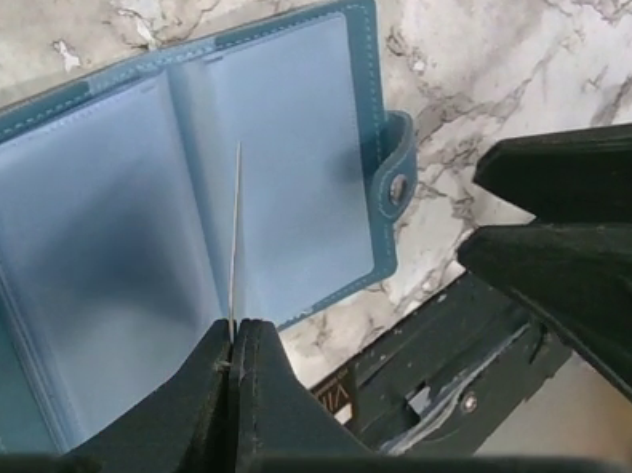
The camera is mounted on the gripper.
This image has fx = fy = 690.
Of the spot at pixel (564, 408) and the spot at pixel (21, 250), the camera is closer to the spot at pixel (21, 250).
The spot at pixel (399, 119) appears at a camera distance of 0.235m.
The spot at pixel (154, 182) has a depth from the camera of 0.182m.
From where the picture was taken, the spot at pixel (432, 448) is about 0.368m away.
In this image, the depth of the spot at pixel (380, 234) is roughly 0.254m.
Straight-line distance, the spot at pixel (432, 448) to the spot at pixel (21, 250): 0.271m.
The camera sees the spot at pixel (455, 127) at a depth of 0.312m.
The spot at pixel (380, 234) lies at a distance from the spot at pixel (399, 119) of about 0.043m.
